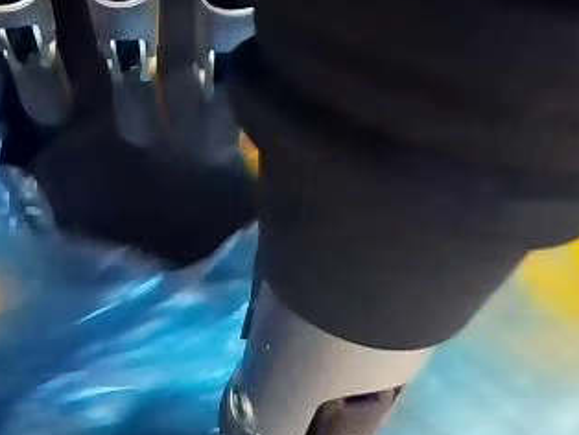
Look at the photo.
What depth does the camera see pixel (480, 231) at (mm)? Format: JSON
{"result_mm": 74}
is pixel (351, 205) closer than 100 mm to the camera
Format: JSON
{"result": true}
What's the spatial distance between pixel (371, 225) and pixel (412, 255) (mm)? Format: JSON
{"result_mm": 8}
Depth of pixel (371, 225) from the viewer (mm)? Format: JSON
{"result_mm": 77}
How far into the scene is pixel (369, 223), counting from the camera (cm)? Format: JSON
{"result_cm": 7.7}
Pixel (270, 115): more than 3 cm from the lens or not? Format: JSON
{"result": true}
